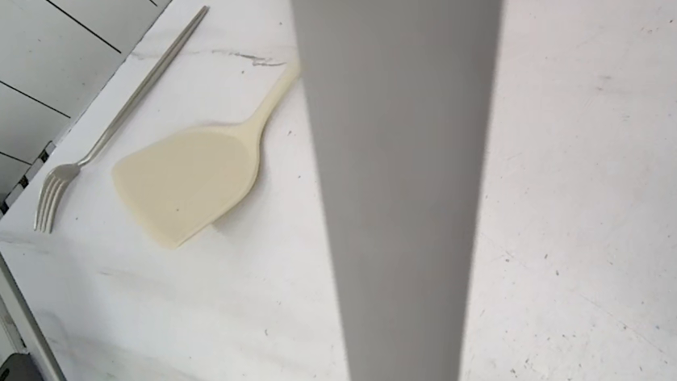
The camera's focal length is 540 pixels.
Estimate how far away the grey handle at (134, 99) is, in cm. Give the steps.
Real span: about 16.6 cm
Endpoints: (83, 165), (207, 7)
Span in pixels = sqrt((207 - 83)^2 + (165 - 7)^2) = 201 px
Distance from the camera = focal length * real span / span in pixels = 540 * 16.6 / 201 = 44.6 cm
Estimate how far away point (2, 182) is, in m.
0.555
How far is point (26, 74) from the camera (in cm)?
52.2
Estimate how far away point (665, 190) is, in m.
0.285
